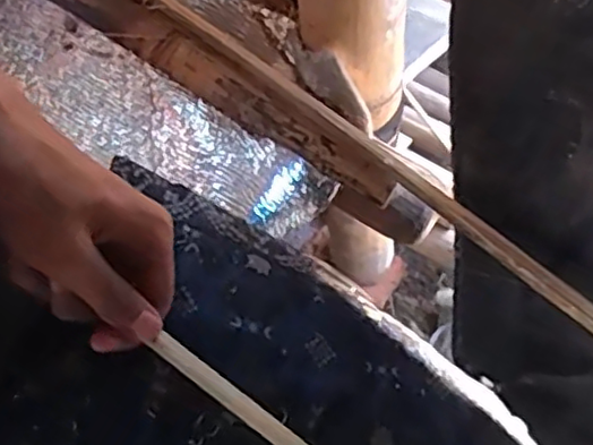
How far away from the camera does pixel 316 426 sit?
375mm

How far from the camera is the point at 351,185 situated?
1.737ft

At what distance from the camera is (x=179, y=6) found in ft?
1.846

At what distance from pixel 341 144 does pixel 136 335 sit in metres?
0.247

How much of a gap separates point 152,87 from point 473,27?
0.293m

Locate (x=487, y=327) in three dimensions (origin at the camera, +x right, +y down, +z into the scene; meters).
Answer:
(0.160, 0.087, 0.600)

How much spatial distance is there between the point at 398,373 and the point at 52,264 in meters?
0.207

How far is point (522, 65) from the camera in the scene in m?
0.372

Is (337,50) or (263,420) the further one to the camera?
(337,50)

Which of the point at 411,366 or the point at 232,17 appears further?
the point at 232,17

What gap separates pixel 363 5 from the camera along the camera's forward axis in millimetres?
445

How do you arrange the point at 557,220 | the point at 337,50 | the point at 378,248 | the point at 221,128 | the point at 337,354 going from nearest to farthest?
the point at 337,354
the point at 557,220
the point at 337,50
the point at 221,128
the point at 378,248

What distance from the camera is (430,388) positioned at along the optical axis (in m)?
0.419

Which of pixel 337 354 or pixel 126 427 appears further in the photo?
pixel 337 354

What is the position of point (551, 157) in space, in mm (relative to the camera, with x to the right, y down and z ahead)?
(150, -38, 409)

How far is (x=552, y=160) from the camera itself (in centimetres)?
41.0

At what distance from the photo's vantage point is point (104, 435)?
1.133 feet

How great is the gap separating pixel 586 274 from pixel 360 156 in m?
0.174

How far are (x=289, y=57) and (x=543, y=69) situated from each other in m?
0.268

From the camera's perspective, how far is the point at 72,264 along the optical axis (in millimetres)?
312

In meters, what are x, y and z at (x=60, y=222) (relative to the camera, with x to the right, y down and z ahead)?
(-0.101, -0.001, 0.303)

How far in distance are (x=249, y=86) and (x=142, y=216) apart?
0.249 m

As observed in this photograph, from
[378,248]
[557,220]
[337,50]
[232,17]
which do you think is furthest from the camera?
[378,248]
